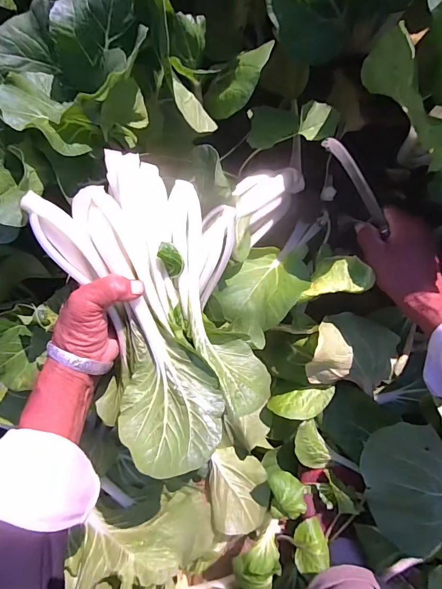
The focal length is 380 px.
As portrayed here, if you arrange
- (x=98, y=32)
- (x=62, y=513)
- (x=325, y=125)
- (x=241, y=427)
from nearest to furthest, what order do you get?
(x=62, y=513) → (x=98, y=32) → (x=325, y=125) → (x=241, y=427)

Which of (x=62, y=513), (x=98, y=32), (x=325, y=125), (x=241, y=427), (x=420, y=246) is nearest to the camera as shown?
(x=62, y=513)

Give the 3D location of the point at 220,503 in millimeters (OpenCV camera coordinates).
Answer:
(0, 250, 450)

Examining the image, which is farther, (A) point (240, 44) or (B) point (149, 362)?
(A) point (240, 44)

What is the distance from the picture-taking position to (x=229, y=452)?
47.1 centimetres

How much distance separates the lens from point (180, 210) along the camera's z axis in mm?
326

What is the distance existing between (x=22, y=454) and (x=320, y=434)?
1.077 feet

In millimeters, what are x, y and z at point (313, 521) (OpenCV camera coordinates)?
(101, 248, 412)

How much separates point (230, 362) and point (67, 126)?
0.24 meters

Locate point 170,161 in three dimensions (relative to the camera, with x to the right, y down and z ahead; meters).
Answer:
(-0.055, -0.145, 0.413)

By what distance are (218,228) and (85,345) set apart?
0.487ft

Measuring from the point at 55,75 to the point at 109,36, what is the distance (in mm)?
57

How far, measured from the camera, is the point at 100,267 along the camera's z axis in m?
0.30

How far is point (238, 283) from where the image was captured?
39.3 centimetres

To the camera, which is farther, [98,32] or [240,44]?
[240,44]

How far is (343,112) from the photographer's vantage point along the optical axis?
0.46m

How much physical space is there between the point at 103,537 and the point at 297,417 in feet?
0.84

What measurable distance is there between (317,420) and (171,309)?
0.825 feet

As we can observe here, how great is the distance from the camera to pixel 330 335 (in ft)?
1.32

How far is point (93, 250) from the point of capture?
29.2 cm

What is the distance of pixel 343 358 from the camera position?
0.41 m

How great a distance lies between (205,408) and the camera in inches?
12.06

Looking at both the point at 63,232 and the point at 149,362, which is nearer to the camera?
the point at 63,232
